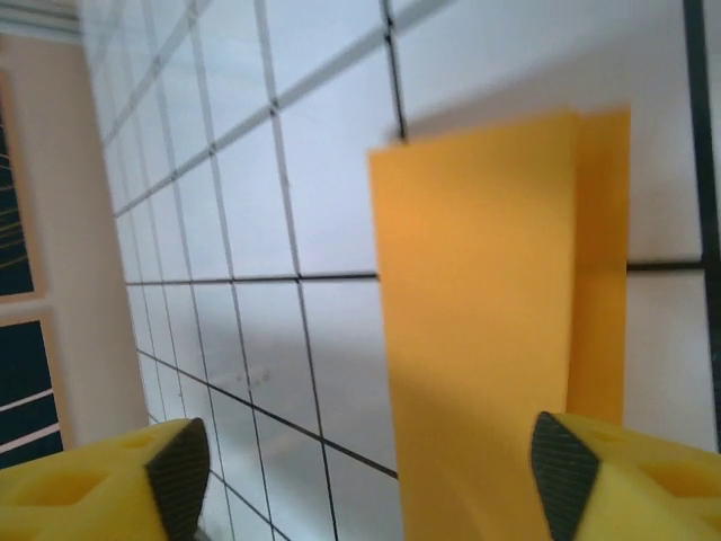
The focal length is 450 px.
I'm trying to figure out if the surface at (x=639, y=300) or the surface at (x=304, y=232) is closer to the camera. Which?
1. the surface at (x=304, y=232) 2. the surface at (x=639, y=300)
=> 2
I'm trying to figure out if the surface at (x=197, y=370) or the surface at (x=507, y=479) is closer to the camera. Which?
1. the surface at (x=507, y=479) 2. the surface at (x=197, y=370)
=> 1
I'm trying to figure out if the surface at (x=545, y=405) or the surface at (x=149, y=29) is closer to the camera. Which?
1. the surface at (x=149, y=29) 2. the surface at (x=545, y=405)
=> 2
